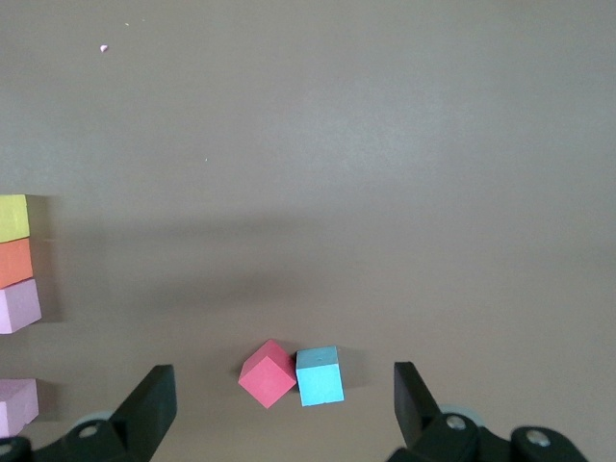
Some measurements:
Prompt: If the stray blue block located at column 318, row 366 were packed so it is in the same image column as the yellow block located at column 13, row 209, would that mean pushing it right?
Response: No.

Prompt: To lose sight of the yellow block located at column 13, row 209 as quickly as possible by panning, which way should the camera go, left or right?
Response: Right.

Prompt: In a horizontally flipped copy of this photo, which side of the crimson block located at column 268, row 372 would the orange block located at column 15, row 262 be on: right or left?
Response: Right.

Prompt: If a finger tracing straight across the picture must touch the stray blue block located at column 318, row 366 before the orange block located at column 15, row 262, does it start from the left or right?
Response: Right.

